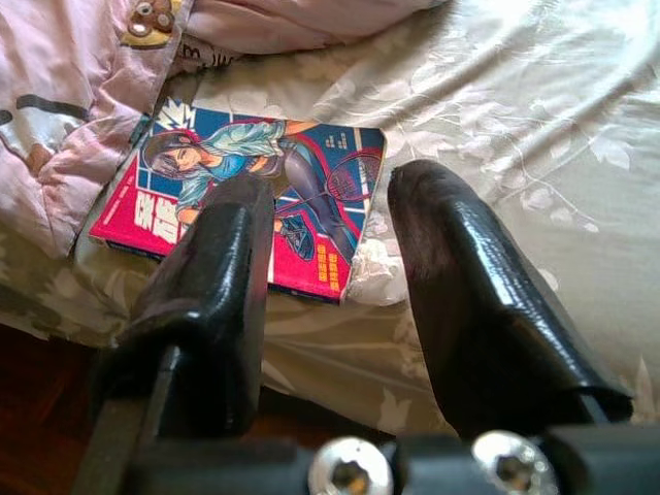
Pick the nearer of the spot at pixel (331, 311) and the comic book at (229, 152).
=> spot at pixel (331, 311)
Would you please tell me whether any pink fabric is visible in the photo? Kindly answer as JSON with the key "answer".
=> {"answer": "yes"}
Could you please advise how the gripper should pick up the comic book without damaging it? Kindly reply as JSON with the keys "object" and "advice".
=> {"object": "comic book", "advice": "Please close the fingers gently across the closed book, holding the cover and pages together so that nothing bends or tears."}
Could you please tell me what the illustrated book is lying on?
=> The illustrated book is lying on a pale, floral-patterned bed cover.
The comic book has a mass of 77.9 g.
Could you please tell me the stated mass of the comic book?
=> 77.9 g
